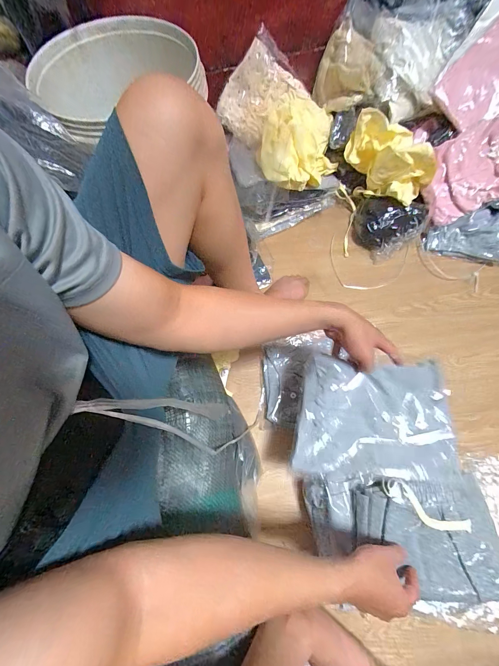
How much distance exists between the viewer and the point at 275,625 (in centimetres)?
38.8

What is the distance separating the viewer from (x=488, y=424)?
23.68 inches

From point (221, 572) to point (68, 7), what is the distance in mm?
907

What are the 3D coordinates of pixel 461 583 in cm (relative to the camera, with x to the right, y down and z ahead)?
(30.8, 36.4, 41.4)

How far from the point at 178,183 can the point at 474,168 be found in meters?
0.74

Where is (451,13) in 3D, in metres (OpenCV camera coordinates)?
(0.463, -0.732, 0.653)

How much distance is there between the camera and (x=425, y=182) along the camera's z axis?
2.273 feet

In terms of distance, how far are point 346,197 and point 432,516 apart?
2.449 feet

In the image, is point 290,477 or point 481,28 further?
point 481,28

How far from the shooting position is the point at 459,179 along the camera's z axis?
69.0cm

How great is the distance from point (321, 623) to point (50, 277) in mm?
596

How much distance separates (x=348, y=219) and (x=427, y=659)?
90.9cm

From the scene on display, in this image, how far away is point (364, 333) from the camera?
1.399 ft

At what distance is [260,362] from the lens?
0.66 m

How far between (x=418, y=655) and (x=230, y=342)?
24.52 inches

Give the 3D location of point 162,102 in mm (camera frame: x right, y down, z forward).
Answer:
(-87, -231, 286)

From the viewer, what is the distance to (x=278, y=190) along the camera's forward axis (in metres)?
0.70

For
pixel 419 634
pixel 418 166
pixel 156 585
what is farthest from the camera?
pixel 418 166

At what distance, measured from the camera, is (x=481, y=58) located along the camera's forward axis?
64.6 cm

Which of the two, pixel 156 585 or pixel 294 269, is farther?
pixel 294 269

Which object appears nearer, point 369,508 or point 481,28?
point 369,508

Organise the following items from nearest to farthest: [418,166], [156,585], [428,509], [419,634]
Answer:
1. [156,585]
2. [428,509]
3. [419,634]
4. [418,166]

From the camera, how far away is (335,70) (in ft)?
2.22
